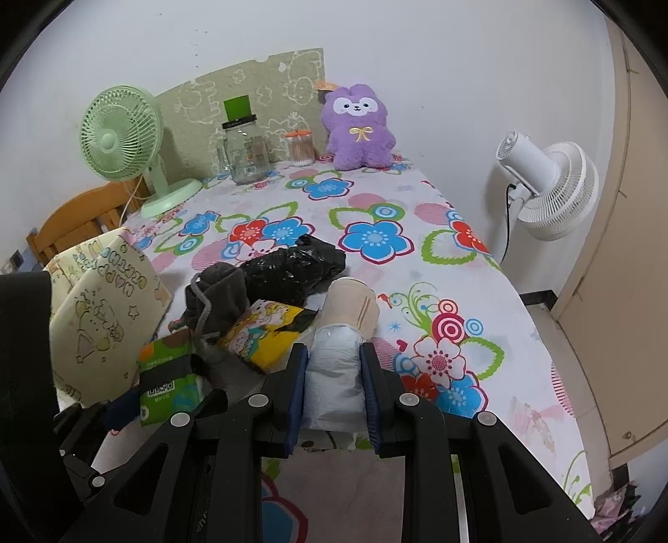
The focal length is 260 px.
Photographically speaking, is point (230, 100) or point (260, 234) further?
point (230, 100)

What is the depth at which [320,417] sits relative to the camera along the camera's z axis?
90 mm

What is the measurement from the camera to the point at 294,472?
0.398 ft

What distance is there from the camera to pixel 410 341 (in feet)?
0.595

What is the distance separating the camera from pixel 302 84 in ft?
1.513

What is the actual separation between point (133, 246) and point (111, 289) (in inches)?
1.92

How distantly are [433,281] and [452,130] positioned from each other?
552 mm

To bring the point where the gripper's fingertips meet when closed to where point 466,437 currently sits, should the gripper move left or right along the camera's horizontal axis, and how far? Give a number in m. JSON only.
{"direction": "right", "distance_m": 0.041}

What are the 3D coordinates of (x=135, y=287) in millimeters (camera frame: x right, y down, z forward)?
(-180, 1, 186)

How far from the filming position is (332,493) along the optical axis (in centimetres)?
11.0

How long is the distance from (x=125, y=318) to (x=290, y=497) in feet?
0.626

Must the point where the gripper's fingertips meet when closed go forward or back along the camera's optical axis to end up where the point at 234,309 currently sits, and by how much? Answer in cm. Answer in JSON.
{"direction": "forward", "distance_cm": 4.5}

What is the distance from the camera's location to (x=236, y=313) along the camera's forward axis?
17.7 centimetres

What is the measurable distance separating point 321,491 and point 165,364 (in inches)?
5.21

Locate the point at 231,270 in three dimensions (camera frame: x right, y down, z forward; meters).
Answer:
(-0.074, -0.012, 0.179)

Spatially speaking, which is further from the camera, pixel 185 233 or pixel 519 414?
pixel 185 233

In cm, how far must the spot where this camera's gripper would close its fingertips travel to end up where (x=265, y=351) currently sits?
3.8

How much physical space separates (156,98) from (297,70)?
1.256 feet

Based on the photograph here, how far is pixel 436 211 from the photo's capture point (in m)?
0.319

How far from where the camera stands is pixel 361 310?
13.2 cm

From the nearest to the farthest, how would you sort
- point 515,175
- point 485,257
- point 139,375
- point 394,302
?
point 139,375 → point 394,302 → point 485,257 → point 515,175

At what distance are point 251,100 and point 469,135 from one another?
1.858ft

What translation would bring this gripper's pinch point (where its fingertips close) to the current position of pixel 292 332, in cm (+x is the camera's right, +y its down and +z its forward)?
(-2.3, -1.1, 1.1)

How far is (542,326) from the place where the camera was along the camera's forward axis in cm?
92.7

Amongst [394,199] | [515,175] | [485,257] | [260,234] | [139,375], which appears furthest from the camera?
[515,175]

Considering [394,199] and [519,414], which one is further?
[394,199]

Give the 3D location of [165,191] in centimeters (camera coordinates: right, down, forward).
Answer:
(-40.1, -22.8, 49.8)
